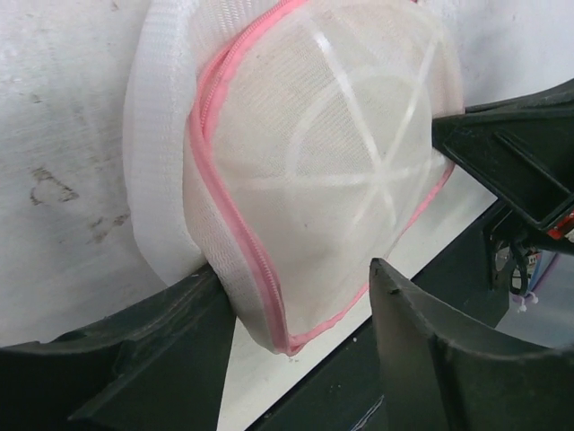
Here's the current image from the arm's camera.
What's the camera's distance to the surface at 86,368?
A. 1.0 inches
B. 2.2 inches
B. 2.2 inches
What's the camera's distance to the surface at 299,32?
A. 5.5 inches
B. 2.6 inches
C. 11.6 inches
A. 5.5 inches
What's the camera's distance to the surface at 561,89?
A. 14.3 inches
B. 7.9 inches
B. 7.9 inches
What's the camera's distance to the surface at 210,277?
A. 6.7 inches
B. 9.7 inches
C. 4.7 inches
C. 4.7 inches
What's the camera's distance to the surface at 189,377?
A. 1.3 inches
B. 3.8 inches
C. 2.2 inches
B. 3.8 inches
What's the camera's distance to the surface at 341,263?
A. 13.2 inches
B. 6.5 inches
B. 6.5 inches
